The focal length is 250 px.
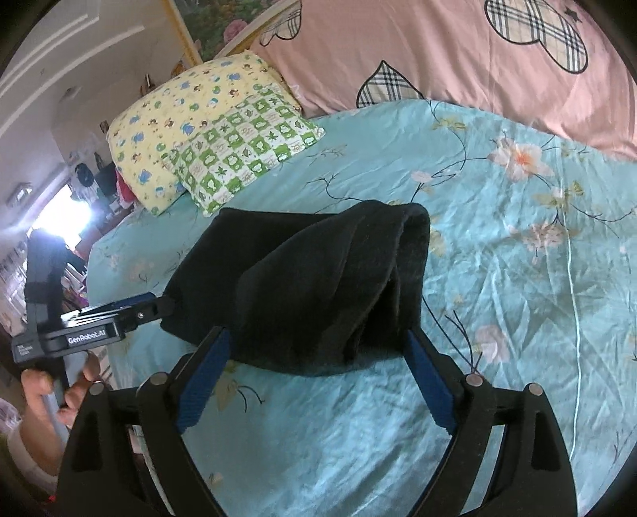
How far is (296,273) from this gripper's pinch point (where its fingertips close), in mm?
47

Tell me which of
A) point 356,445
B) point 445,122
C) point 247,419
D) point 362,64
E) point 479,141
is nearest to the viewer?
point 356,445

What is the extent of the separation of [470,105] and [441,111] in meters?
0.07

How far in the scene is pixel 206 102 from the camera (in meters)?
0.51

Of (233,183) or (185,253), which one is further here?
(233,183)

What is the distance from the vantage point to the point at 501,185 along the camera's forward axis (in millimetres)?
237

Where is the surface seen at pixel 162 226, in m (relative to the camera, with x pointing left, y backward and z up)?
(0.387, -0.531, 0.091)

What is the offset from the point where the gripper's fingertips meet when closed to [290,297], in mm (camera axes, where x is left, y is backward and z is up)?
(18, -32, 13)

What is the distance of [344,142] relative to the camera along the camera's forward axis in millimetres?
472

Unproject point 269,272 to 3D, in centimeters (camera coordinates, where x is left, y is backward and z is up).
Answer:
(3.3, -17.5, -0.7)

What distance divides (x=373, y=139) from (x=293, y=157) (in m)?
0.19

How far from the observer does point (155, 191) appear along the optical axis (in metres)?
0.51

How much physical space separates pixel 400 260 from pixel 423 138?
0.33 metres

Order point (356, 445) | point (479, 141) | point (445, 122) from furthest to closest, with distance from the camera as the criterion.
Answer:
point (445, 122)
point (479, 141)
point (356, 445)

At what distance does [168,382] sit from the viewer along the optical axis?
2.65 inches

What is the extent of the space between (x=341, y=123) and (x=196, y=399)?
1.897 feet

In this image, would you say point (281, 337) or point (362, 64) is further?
point (362, 64)

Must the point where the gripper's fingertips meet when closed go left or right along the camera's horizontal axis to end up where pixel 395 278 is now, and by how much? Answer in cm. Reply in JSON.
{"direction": "right", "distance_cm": 4.6}

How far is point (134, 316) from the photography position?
0.526 ft

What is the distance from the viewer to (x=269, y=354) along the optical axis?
0.16 m

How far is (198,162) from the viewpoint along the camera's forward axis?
48.3 cm

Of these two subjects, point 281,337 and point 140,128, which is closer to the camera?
point 281,337

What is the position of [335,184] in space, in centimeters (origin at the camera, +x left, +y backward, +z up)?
(-3.1, -36.7, 12.1)

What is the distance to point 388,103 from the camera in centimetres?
43.2

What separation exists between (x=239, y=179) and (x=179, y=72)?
63.84 inches

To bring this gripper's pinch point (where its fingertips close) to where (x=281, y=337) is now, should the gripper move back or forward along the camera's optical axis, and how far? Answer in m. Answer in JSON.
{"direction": "forward", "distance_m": 0.028}

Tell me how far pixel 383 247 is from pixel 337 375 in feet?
0.34
